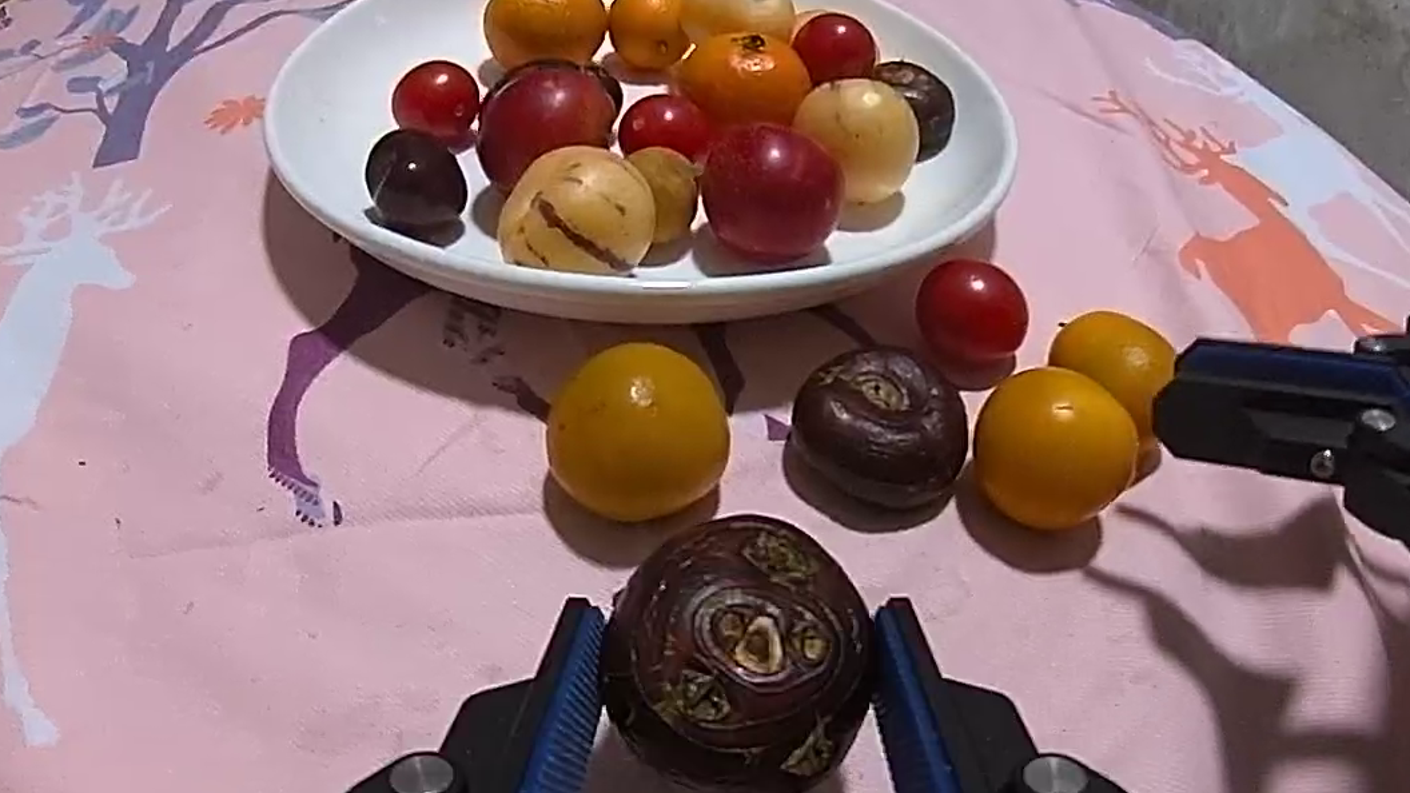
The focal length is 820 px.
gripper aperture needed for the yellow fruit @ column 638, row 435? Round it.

4 centimeters.

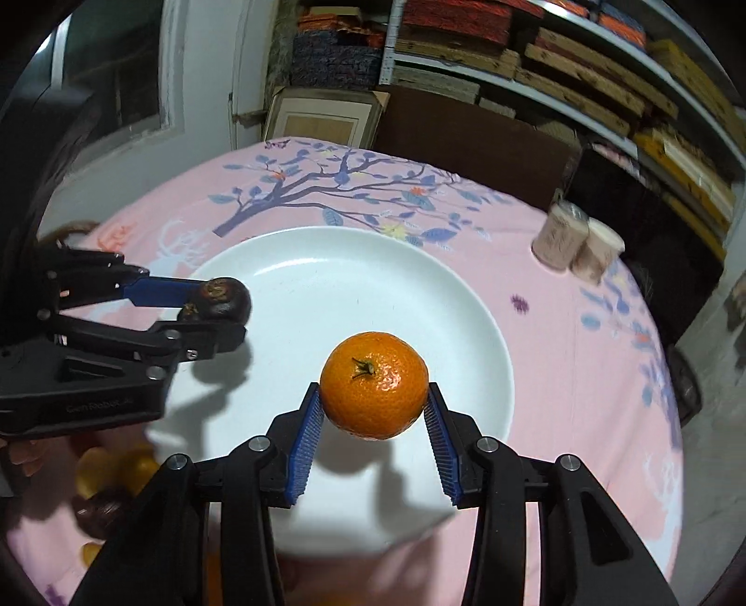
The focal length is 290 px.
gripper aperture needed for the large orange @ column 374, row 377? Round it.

4 centimeters.

